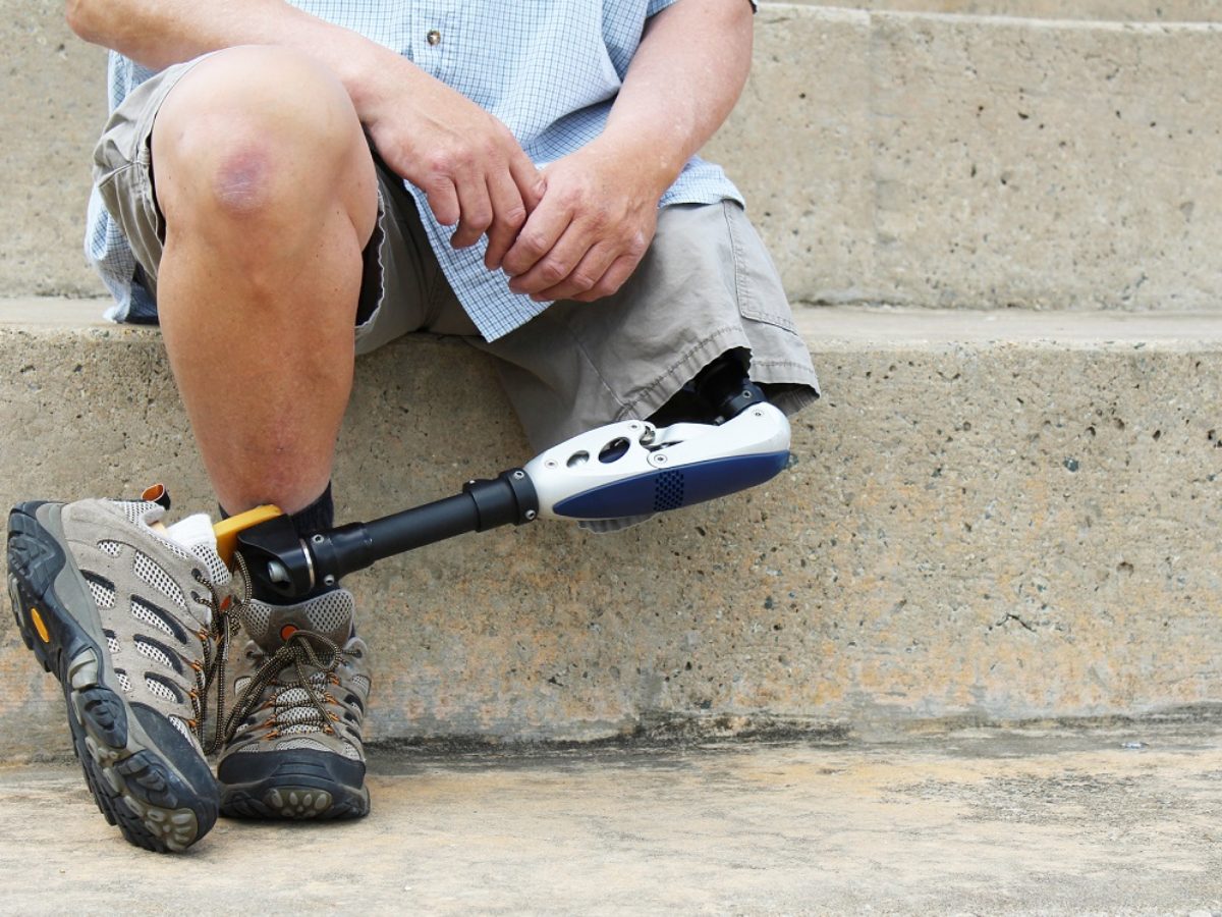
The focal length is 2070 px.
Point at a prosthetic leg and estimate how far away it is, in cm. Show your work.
Position in the image: (544, 487)
Opposite edges: (226, 560), (788, 423)
Size in pixels = √((788 − 226)² + (560 − 423)²) = 578 px
Physical size ≈ 43.6 cm
Depth = focal length × physical size ÷ size in pixels = 2070 × 43.6 ÷ 578 = 156.1 cm
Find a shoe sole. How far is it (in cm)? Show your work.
Position in the image: (94, 701)
Opposite edges: (8, 515), (175, 850)
Size in pixels = √((175 − 8)² + (850 − 515)²) = 374 px
Physical size ≈ 24.5 cm
Depth = focal length × physical size ÷ size in pixels = 2070 × 24.5 ÷ 374 = 135.6 cm
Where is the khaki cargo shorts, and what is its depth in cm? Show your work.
Position in the image: (563, 340)
Opposite edges: (99, 189), (813, 369)
Size in pixels = √((813 − 99)² + (369 − 189)²) = 736 px
Physical size ≈ 58.2 cm
Depth = focal length × physical size ÷ size in pixels = 2070 × 58.2 ÷ 736 = 163.7 cm
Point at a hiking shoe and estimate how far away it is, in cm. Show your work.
Position in the image: (297, 714)
Opposite edges: (287, 817), (310, 599)
Size in pixels = √((310 − 287)² + (817 − 599)²) = 219 px
Physical size ≈ 16.2 cm
Depth = focal length × physical size ÷ size in pixels = 2070 × 16.2 ÷ 219 = 153.1 cm
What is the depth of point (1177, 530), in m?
1.81
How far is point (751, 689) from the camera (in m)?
1.78
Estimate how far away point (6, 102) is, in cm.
212.7
